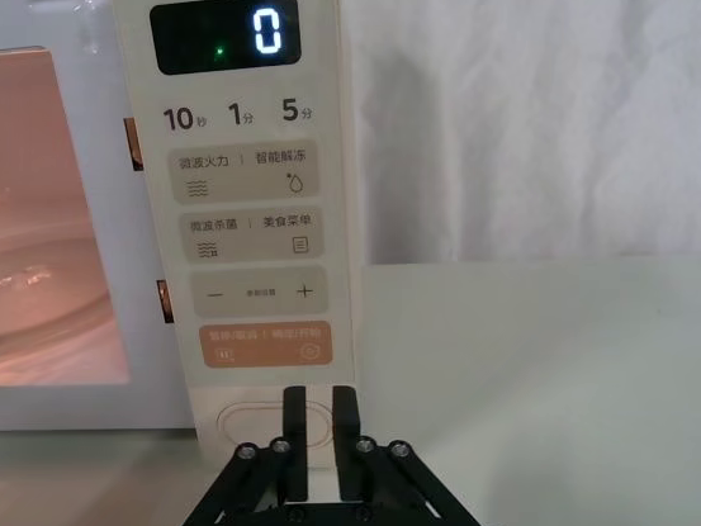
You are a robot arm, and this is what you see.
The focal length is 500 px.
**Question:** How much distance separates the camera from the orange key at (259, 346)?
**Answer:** The orange key at (259, 346) is at a depth of 0.224m.

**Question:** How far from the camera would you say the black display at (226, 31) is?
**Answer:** Looking through the camera, the black display at (226, 31) is about 0.176m away.

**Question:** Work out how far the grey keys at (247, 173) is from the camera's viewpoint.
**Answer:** Along the camera's viewing axis, the grey keys at (247, 173) is 0.195m out.

